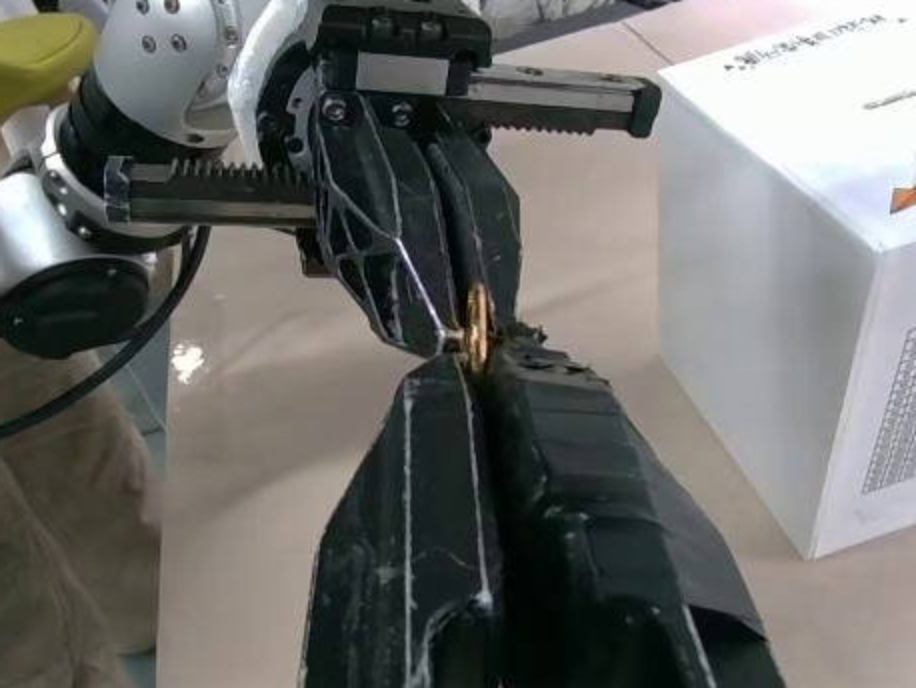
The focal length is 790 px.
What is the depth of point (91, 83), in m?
0.292
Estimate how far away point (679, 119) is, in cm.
29.1
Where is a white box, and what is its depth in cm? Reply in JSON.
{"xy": [851, 257], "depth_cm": 21.5}
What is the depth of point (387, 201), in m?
0.131
